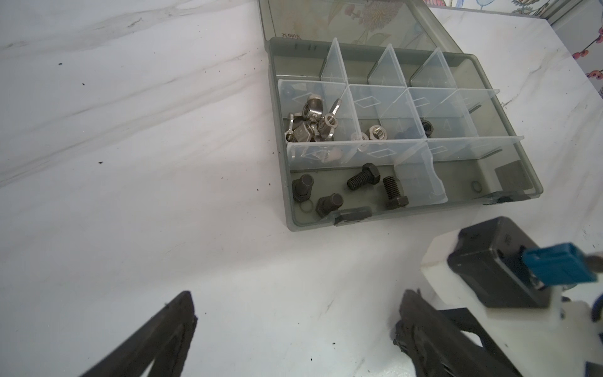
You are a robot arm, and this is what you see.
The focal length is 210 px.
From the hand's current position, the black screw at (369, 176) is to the right.
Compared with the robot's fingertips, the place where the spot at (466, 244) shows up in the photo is higher.
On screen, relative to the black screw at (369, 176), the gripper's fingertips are lower.
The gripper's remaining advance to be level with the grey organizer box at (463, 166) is 21 centimetres.
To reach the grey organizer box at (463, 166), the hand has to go right.
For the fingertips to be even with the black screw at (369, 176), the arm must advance 15 centimetres.
